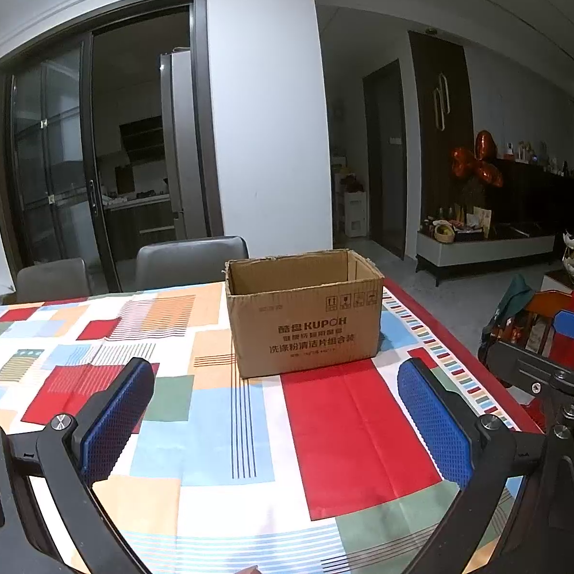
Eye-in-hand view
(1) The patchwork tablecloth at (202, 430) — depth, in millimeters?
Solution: 361
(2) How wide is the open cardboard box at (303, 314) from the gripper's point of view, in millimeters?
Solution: 231
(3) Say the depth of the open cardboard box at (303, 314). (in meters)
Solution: 0.424
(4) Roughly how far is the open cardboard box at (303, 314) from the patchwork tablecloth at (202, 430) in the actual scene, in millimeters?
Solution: 221
